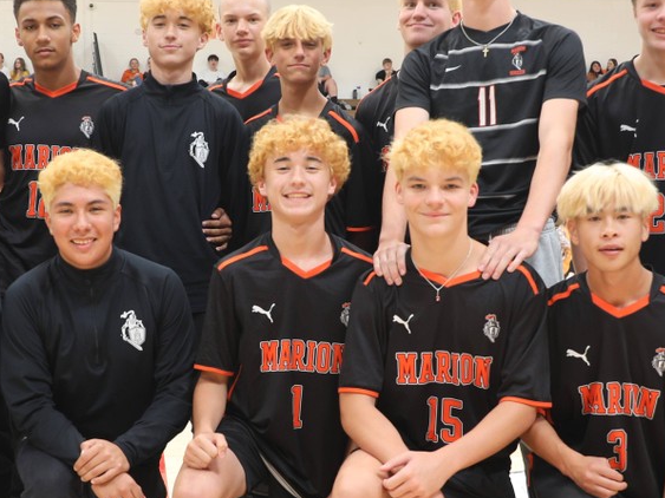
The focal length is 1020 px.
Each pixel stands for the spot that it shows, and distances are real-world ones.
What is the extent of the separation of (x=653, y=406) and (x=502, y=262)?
0.64 meters

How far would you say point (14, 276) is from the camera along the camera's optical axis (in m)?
4.21

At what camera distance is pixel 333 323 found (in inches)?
132

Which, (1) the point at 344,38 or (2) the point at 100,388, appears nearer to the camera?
(2) the point at 100,388

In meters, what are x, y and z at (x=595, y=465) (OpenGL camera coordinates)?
(0.79, -0.66, -3.11)

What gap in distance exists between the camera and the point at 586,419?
3265mm

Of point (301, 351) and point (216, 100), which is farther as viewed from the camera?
point (216, 100)

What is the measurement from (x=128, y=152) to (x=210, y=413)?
4.23 ft

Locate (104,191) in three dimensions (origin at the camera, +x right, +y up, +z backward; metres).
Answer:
(-0.77, 0.19, -3.39)

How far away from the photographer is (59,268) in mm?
3447

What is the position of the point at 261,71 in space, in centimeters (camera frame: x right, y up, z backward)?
(-34, 81, -475)

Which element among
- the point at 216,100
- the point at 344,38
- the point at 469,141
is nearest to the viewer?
the point at 469,141

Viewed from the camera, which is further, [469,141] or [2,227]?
[2,227]

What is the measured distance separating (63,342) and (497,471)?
1492mm

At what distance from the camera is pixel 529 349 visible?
10.4 feet

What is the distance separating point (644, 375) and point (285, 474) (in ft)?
3.82

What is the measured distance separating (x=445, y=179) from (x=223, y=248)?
4.33 ft

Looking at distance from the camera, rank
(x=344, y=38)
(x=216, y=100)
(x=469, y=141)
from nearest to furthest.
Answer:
(x=469, y=141) < (x=216, y=100) < (x=344, y=38)

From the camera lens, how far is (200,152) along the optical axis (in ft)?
13.5

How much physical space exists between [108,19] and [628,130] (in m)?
18.5

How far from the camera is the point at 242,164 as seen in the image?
4.19m

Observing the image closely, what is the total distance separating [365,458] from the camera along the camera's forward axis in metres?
3.09

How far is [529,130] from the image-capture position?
3.85 metres
